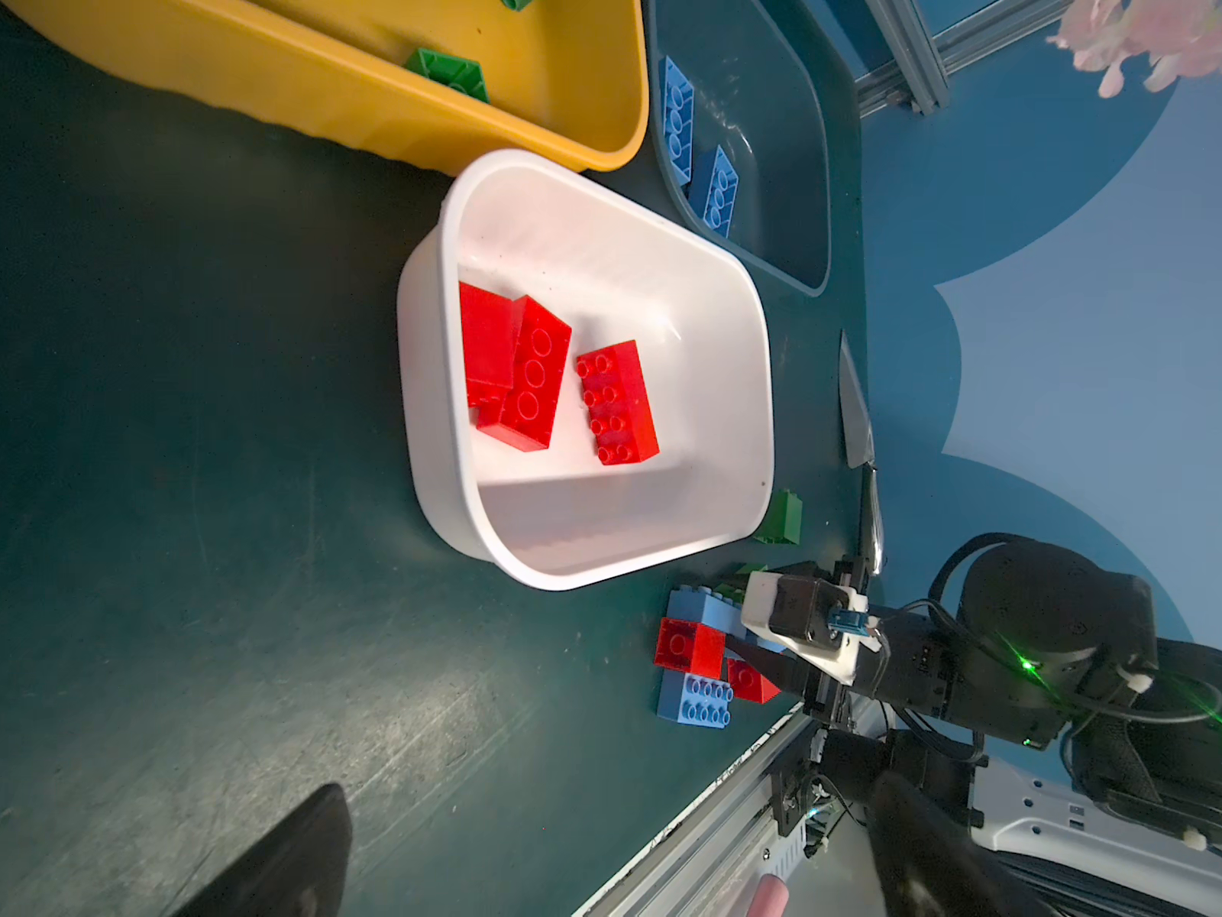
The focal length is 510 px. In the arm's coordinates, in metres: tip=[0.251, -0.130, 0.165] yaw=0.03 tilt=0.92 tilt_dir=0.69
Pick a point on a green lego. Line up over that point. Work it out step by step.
Green lego: at (463, 71)
Going straight down, the gripper lands at: (312, 657)
Error right in the picture ~ 0.046 m
Error up in the picture ~ 0.233 m
Picture right, in the arm's axes = (cos(yaw), sin(yaw)) = (cos(0.03), sin(0.03)) = (1.000, 0.030)
Picture up, in the arm's axes = (-sin(yaw), cos(yaw)) = (-0.030, 1.000)
Move = error right * picture right + error up * picture up = 0.046 * (1.000, 0.030) + 0.233 * (-0.030, 1.000) = (0.039, 0.234) m
Target = tip + move = (0.251, -0.130) + (0.039, 0.234) = (0.290, 0.104) m
Length of the move = sqrt(0.039**2 + 0.234**2) = 0.237 m
Lined up before moving (within 0.02 m)? 0.237 >= 0.02, so no
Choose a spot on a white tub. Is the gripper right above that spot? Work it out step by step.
White tub: at (566, 520)
Going straight down, the gripper lands at: (312, 657)
Error right in the picture ~ 0.131 m
Error up in the picture ~ 0.050 m
Picture right, in the arm's axes = (cos(yaw), sin(yaw)) = (cos(0.03), sin(0.03)) = (1.000, 0.030)
Picture up, in the arm's axes = (-sin(yaw), cos(yaw)) = (-0.030, 1.000)
Move = error right * picture right + error up * picture up = 0.131 * (1.000, 0.030) + 0.050 * (-0.030, 1.000) = (0.130, 0.054) m
Target = tip + move = (0.251, -0.130) + (0.130, 0.054) = (0.381, -0.076) m
Length of the move = sqrt(0.130**2 + 0.054**2) = 0.141 m
Lined up (within 0.02 m)? 0.141 >= 0.02, so no
